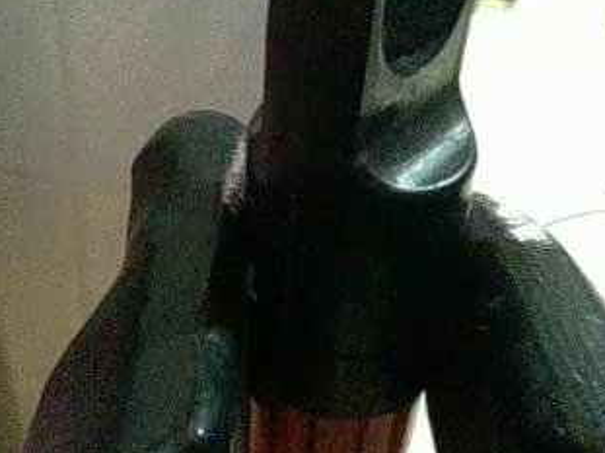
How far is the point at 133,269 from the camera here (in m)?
0.08

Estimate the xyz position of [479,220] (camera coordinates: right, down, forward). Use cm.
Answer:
(1.7, -0.1, 7.9)

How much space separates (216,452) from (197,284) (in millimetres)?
16

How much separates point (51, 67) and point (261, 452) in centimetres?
43.8

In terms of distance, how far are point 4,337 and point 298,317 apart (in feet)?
2.09

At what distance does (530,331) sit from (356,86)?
0.081 ft

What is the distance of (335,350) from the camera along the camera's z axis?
0.08 metres

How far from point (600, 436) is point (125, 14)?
430 mm

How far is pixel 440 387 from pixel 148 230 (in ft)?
0.11

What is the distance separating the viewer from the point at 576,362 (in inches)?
2.55

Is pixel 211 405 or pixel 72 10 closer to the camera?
pixel 211 405

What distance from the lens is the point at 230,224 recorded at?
3.13 inches

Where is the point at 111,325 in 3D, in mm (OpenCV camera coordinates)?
(-16, 8, 68)

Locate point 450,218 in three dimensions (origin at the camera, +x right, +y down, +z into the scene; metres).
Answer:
(0.013, -0.001, 0.072)

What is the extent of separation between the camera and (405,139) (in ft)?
0.23

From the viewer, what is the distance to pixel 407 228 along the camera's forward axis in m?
0.07

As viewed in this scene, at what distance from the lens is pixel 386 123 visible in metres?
0.07

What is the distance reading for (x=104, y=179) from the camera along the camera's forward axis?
0.54m

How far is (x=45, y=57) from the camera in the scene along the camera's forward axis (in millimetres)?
475

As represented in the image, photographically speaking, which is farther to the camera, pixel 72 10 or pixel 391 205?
pixel 72 10
